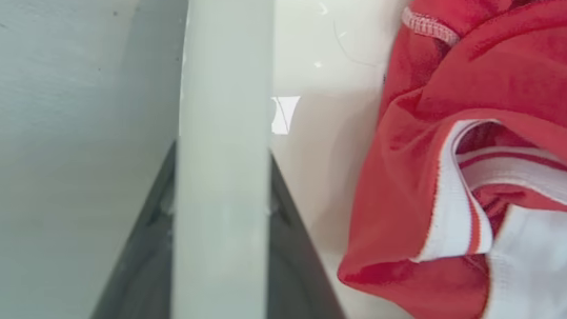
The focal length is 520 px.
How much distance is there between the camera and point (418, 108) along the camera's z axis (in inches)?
8.39

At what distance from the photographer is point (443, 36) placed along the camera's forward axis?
219 millimetres

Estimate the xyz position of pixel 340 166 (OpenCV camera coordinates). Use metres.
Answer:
(0.024, 0.003, 0.232)

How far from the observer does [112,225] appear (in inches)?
8.35

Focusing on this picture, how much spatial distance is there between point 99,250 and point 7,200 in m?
0.042

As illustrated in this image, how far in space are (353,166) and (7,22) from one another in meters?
0.155

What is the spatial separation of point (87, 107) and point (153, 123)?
0.027m

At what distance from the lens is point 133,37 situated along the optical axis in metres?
0.200

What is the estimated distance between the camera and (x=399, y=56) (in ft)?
0.740

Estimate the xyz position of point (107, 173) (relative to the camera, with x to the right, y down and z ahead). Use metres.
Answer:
(-0.072, 0.006, 0.208)

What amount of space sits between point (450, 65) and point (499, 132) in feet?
0.110

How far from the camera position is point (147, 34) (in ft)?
0.662

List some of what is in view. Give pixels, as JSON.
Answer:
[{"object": "white handle", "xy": [224, 48]}]

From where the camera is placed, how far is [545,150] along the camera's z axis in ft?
0.596

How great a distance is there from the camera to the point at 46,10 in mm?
187
